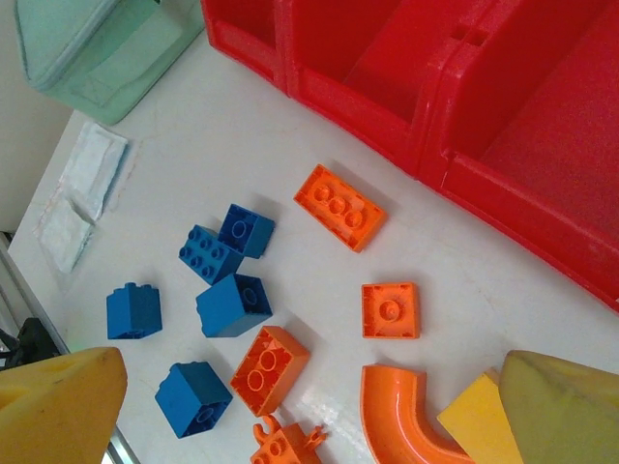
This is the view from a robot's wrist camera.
Seen from the wrist camera, is moving the orange flat brick seen at [338, 207] toward the yellow brick seen at [474, 416] a move to the right or to the left? Answer: right
Relative to where the orange flat brick seen at [338, 207] is, is the yellow brick seen at [474, 416] closer to the lens or farther from it? Answer: closer
Compared with 4.9 centimetres, is the orange flat brick seen at [338, 207] wider? Write 1 for yes and 0 for no. Answer: 0
Which way, up or down in the image, would the orange flat brick seen at [338, 207] have to slide to end up at the yellow brick seen at [474, 416]? Answer: down
